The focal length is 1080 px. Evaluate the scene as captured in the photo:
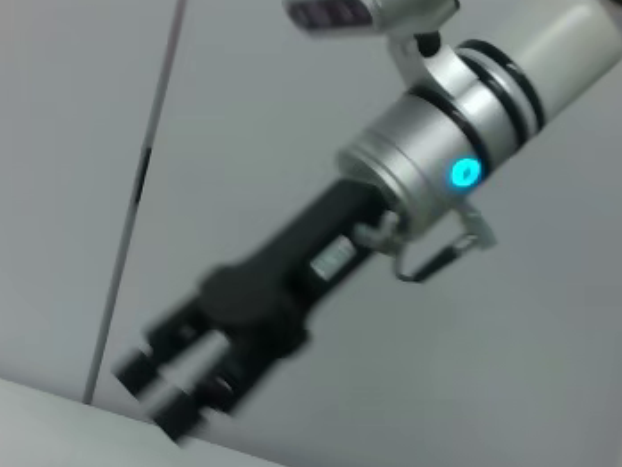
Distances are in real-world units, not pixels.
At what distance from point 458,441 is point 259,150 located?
25.4cm

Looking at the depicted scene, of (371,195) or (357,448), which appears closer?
(371,195)

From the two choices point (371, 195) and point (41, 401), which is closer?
point (371, 195)

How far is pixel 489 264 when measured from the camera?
2.549 ft

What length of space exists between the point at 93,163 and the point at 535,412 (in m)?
0.366

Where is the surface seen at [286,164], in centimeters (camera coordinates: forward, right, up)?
(78.0, -1.8, 4.9)

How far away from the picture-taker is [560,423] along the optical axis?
784 millimetres

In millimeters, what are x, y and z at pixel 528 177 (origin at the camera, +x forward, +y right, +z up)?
(768, 148, 38)

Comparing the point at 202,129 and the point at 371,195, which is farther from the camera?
the point at 202,129

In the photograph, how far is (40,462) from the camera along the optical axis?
0.670 meters

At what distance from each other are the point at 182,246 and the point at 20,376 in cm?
16.5

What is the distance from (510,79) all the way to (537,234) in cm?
29.4

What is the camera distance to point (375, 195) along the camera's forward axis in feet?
1.583

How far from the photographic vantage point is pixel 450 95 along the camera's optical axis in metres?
0.491

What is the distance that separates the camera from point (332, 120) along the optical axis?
0.773 m

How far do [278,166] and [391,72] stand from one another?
100 mm

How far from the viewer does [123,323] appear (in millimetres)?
804

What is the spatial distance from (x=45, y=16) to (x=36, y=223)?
0.492 ft

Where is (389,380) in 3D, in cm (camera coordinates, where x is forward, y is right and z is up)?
(79.0, 5.7, -10.7)

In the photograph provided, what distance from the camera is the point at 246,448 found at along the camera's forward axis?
803 millimetres

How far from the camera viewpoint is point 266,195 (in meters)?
0.783
